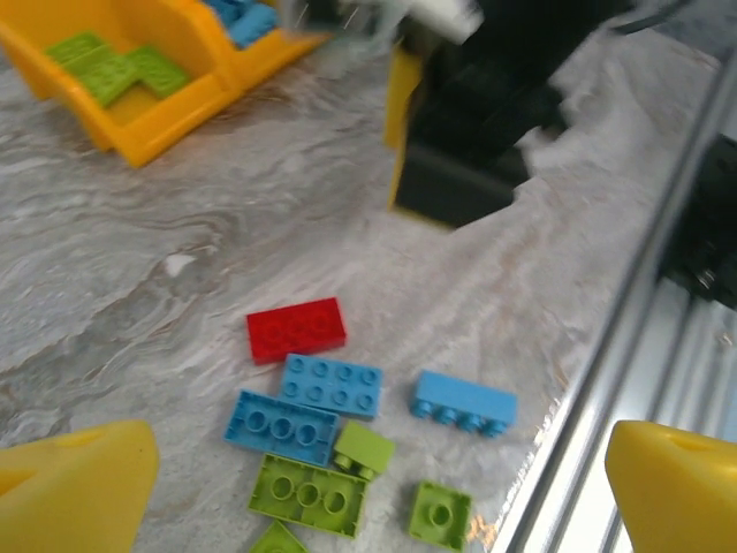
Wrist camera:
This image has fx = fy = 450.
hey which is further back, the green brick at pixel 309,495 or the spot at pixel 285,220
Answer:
The spot at pixel 285,220
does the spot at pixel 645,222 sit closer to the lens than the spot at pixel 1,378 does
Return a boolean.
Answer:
False
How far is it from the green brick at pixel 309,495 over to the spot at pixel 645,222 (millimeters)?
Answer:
Approximately 365mm
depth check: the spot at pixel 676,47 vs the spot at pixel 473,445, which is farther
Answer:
The spot at pixel 676,47
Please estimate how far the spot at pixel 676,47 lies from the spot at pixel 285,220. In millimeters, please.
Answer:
Approximately 526mm
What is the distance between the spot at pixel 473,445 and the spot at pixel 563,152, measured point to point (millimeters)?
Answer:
Approximately 296mm
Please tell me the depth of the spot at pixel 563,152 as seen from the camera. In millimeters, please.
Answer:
Approximately 439mm
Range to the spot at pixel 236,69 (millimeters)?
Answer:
Approximately 389mm
